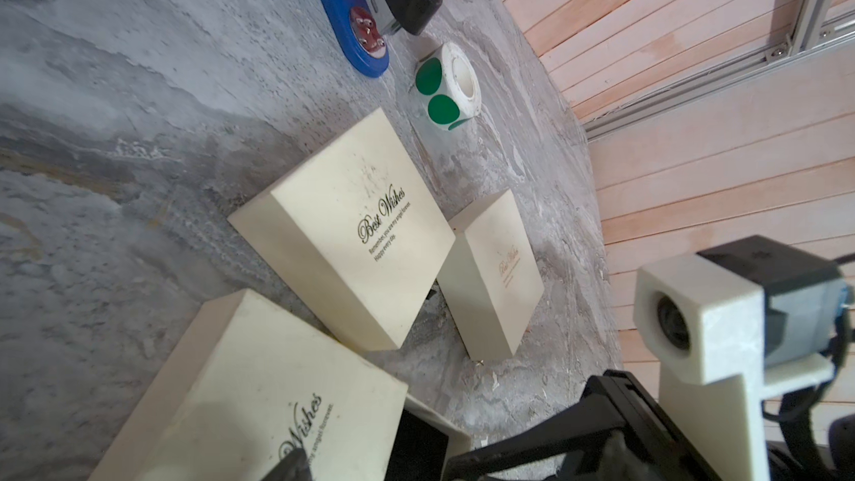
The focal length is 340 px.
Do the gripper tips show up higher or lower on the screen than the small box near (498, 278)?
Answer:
The gripper tips are lower in the picture.
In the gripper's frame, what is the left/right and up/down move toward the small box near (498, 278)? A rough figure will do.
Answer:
Shift 3 centimeters to the right and 3 centimeters down.
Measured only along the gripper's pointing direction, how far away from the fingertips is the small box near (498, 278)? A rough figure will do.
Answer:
About 15 centimeters along the axis.
